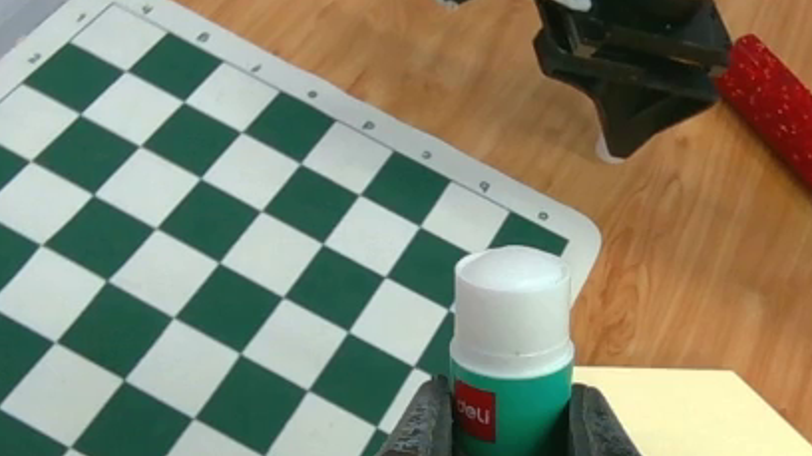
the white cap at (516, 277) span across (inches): 0.7
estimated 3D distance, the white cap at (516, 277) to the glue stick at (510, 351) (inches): 0.4
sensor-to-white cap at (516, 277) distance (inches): 4.9
